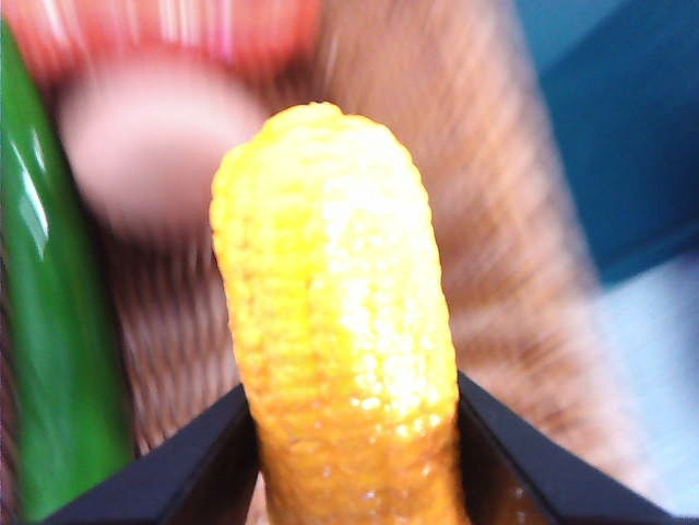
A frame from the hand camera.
1. What's the distance from my viewpoint to pixel (668, 228)? Use cm. Reply in plain English.
Measured from the camera, pixel (668, 228) is 22.3 cm away.
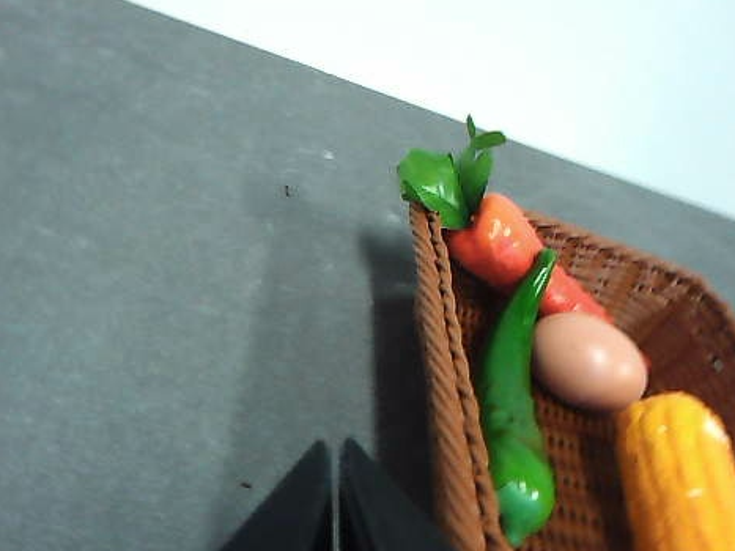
2. What's the distance from my viewpoint to the corn at (707, 531)? Use cm. Reply in plain English.
Measured from the camera, the corn at (707, 531) is 25.9 cm away.
